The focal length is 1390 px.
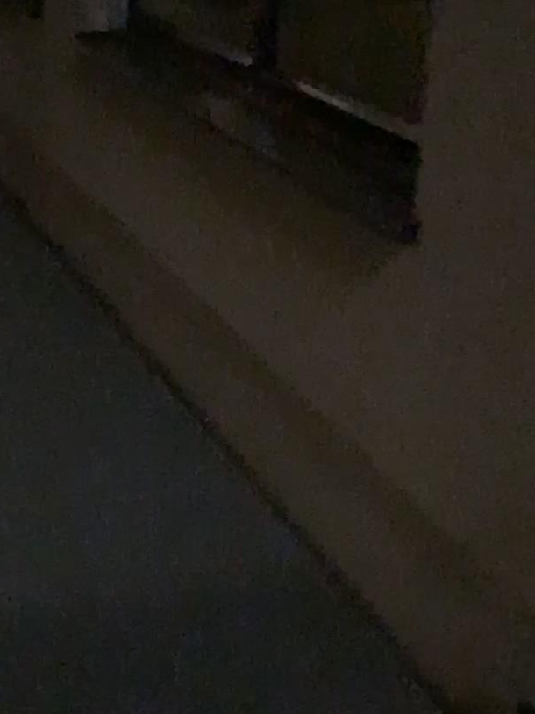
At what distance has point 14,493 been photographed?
3311 mm

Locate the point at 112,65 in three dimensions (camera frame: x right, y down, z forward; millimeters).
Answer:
(-484, -916, 4595)

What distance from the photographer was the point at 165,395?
405 cm

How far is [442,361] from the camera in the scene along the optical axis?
2548 mm

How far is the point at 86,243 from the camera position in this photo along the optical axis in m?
5.00

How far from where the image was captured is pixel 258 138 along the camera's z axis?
3.41 m

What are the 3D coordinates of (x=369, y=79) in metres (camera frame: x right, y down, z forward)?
(0.29, -0.77, 3.98)

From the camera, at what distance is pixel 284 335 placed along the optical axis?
130 inches

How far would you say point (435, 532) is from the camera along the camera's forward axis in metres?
2.62

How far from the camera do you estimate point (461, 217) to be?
245cm

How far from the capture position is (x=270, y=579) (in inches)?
117

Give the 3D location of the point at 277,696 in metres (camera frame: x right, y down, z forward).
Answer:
(0.02, 0.62, 2.51)
